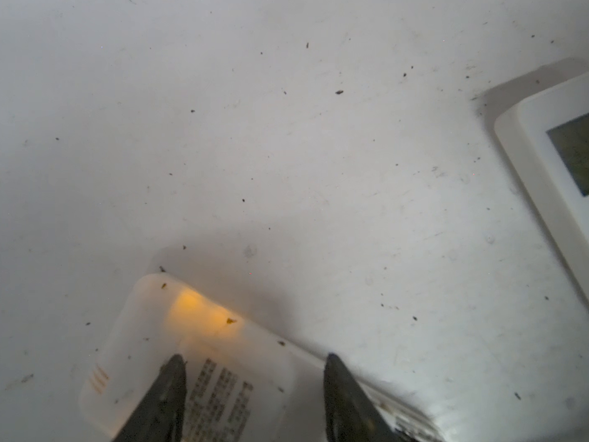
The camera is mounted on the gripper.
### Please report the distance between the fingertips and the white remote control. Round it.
0.15 m.

